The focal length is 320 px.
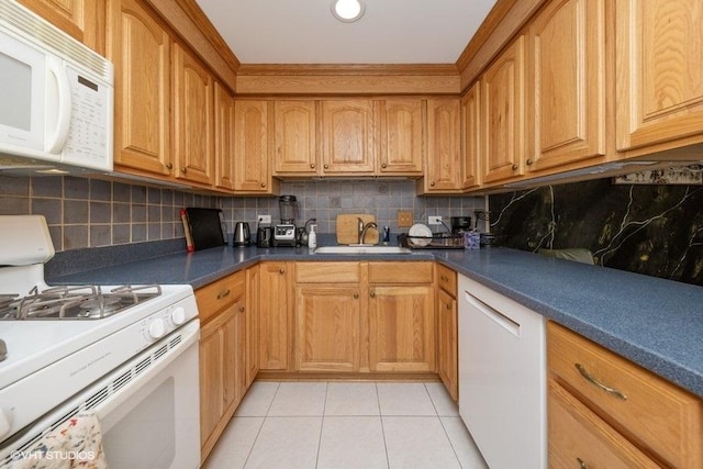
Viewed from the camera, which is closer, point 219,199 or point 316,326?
point 316,326

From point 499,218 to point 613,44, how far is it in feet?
5.02

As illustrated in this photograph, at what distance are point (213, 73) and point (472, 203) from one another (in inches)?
84.9

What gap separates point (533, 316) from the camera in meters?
0.97

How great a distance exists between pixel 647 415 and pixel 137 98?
1.85 meters

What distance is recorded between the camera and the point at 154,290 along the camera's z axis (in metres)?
1.10

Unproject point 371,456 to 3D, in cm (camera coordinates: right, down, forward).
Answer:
(9, 103, 148)

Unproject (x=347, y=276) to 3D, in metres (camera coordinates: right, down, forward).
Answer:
(-0.02, 0.27, 2.07)

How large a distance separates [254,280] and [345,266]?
58 centimetres

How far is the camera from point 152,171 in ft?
4.72

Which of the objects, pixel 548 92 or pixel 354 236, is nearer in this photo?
pixel 548 92

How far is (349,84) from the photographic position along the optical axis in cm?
230

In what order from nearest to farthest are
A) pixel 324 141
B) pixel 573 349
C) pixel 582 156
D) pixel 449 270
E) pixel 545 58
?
1. pixel 573 349
2. pixel 582 156
3. pixel 545 58
4. pixel 449 270
5. pixel 324 141

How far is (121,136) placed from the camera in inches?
48.6

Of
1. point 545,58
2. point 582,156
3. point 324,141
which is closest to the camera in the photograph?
point 582,156

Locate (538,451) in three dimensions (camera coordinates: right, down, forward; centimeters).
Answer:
(55, 64, 94)

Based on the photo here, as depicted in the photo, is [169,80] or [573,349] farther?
[169,80]

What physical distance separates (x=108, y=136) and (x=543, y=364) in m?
1.57

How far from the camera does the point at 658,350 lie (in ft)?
1.91

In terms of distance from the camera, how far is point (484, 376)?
1.33 metres

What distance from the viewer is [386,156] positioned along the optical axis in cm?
240

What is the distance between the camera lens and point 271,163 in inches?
94.9

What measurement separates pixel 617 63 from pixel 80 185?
212cm
